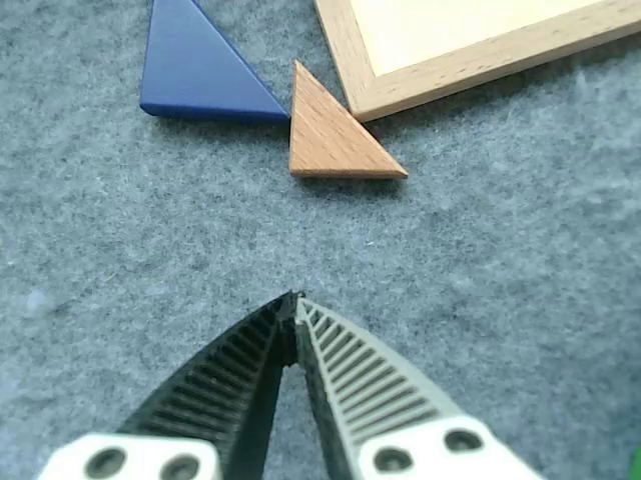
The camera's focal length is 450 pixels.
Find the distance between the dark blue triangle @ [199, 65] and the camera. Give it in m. About 0.137 metres from the camera.
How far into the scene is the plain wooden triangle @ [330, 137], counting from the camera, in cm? Somewhere near 13.0 centimetres.
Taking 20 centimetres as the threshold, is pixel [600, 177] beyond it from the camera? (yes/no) no
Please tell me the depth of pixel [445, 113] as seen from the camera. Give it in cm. Roughly 13.6 centimetres.
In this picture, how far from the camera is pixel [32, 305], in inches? Its depth is about 5.8 inches.
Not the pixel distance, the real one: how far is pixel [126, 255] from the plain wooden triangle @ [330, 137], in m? Somewhere around 0.075 metres.
